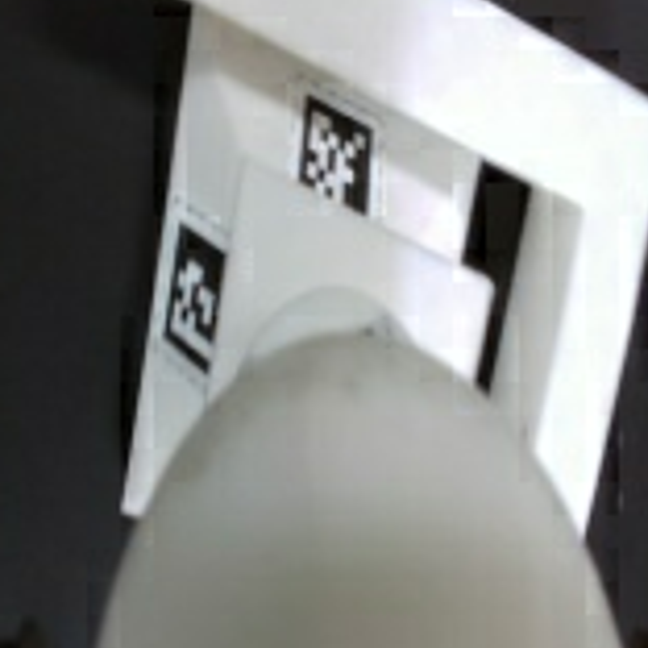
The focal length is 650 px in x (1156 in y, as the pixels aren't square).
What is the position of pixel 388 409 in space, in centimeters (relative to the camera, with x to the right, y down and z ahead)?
(0.7, 0.5, 6.8)

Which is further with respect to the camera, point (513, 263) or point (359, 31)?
point (513, 263)

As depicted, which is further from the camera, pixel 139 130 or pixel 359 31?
pixel 139 130

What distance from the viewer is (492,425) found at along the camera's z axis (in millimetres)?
73

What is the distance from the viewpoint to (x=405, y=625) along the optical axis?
6.5 cm

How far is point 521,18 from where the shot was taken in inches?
7.97

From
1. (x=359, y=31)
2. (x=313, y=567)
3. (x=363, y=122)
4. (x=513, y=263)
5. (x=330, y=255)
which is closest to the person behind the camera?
(x=313, y=567)

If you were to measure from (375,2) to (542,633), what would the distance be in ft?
0.37

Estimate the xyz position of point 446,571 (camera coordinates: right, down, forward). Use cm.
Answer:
(1.2, 1.4, 6.7)

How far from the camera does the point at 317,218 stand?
0.14 metres

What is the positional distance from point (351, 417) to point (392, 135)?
12.7 cm

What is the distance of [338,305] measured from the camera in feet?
0.45

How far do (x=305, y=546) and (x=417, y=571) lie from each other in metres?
0.01

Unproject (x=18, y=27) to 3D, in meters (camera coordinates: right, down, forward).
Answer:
(-0.084, -0.046, 0.178)

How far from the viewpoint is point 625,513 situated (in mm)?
230

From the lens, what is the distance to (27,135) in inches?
7.17

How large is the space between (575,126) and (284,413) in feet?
0.44

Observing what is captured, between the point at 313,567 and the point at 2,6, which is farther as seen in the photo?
the point at 2,6

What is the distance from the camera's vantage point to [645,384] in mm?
225

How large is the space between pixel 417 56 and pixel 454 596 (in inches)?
4.49

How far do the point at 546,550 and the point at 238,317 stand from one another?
0.260ft

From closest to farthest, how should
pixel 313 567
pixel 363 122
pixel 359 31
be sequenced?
1. pixel 313 567
2. pixel 359 31
3. pixel 363 122

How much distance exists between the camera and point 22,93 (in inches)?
7.11
